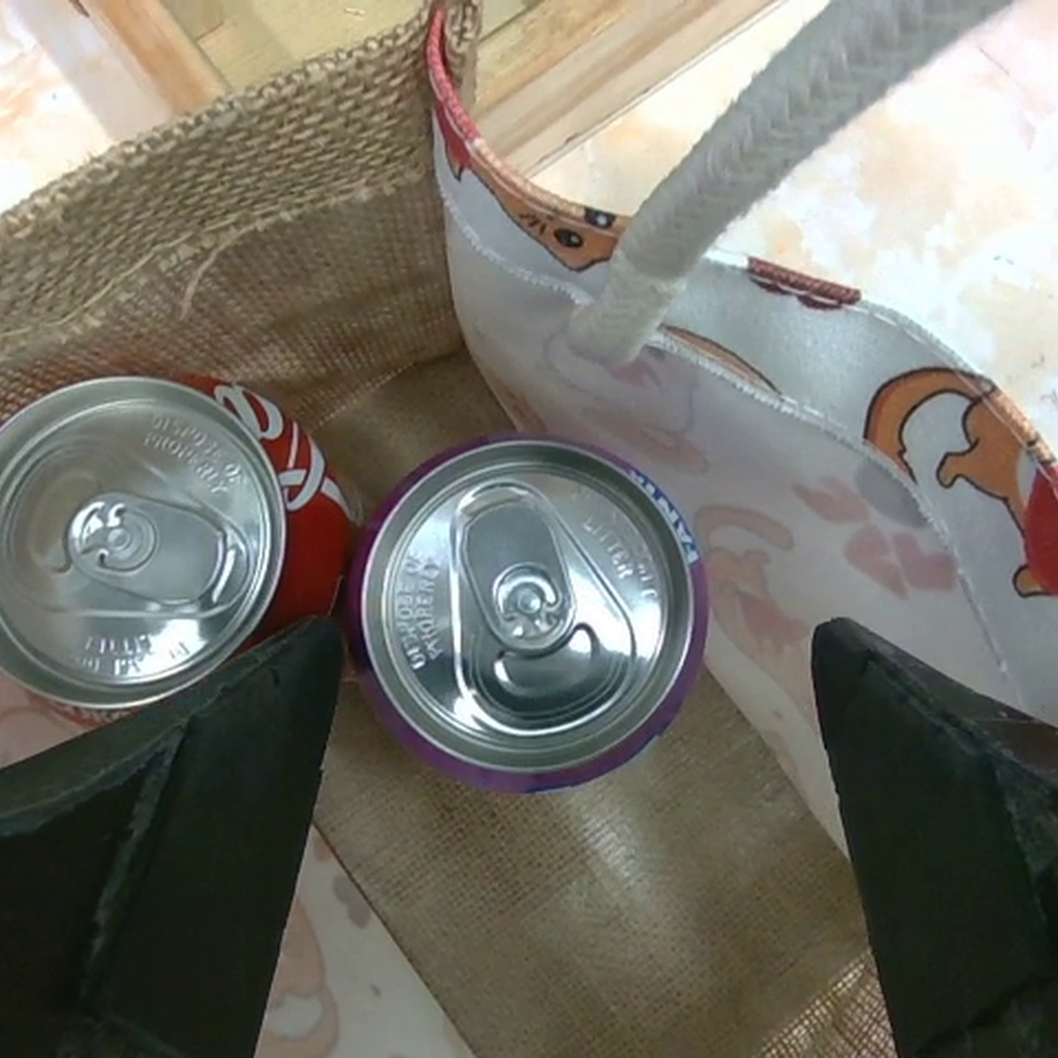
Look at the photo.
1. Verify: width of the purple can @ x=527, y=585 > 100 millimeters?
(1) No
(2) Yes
(1)
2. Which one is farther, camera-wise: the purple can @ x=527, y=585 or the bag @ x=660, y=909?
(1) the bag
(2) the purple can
(1)
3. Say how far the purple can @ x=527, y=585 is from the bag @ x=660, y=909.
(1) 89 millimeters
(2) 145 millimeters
(2)
